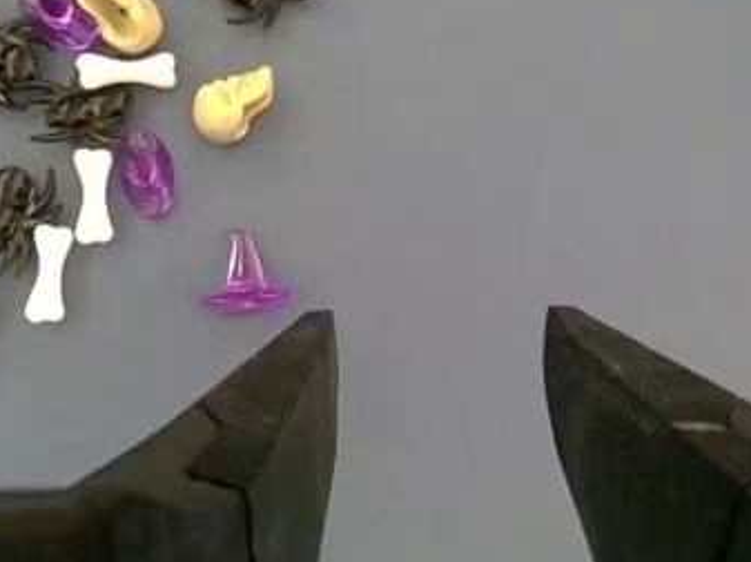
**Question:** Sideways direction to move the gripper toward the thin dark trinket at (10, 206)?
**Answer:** Left

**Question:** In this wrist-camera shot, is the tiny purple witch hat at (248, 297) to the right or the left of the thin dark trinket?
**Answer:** Right

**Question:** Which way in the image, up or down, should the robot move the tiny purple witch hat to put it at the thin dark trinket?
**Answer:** Up

